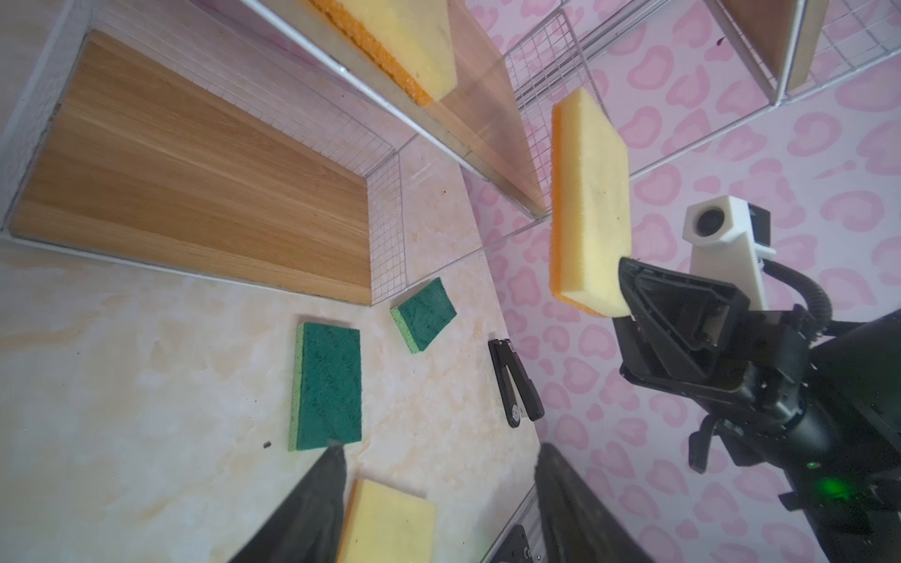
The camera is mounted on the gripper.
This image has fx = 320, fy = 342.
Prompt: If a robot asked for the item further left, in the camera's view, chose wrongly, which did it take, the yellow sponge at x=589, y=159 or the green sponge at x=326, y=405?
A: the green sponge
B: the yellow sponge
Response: B

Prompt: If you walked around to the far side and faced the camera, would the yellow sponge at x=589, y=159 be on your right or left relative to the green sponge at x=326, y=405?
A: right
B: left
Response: B

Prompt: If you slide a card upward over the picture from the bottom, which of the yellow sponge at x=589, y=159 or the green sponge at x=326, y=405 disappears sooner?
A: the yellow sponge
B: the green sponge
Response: B

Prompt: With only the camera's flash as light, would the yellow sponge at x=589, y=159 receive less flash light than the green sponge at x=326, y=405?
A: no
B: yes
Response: A

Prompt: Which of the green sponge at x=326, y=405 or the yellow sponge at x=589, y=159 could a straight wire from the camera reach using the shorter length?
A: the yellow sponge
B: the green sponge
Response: A

